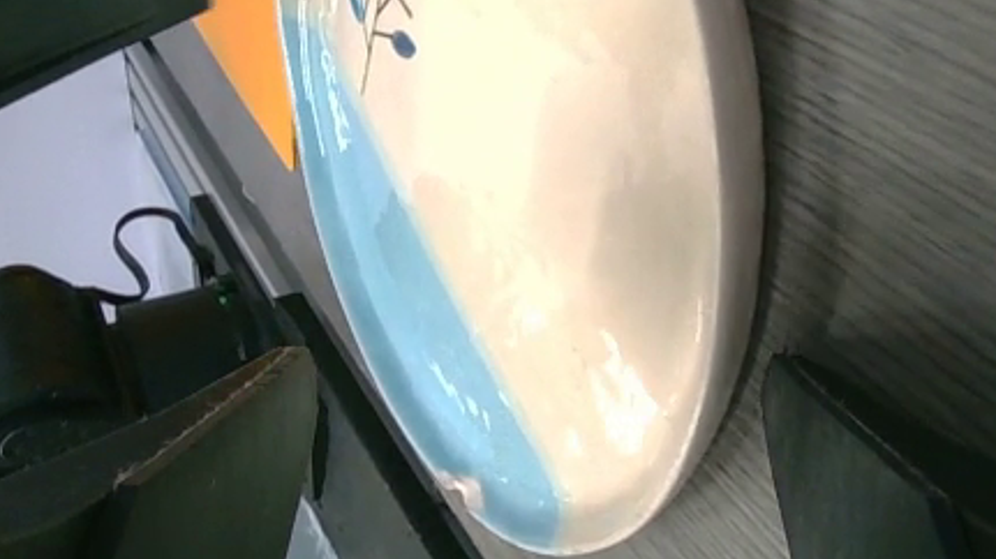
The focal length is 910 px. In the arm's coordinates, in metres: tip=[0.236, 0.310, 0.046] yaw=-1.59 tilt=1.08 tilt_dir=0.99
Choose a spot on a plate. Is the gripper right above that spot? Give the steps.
Plate: pixel (511, 15)
Going straight down, the gripper lands at: (671, 336)
Offset right in the picture ≈ -0.053 m
Offset up in the picture ≈ 0.051 m
Picture right, in the arm's axes = (cos(yaw), sin(yaw)) = (cos(-1.59), sin(-1.59)) = (-0.019, -1.000)
Picture up, in the arm's axes = (-sin(yaw), cos(yaw)) = (1.000, -0.019)
Move = offset right × picture right + offset up × picture up = -0.053 × (-0.019, -1.000) + 0.051 × (1.000, -0.019) = (0.052, 0.052) m
Target = tip + move = (0.236, 0.310) + (0.052, 0.052) = (0.288, 0.362) m
Distance to move = √(0.052² + 0.052²) = 0.074 m
Lined up (within 0.02 m)? 0.074 ≥ 0.02, so no
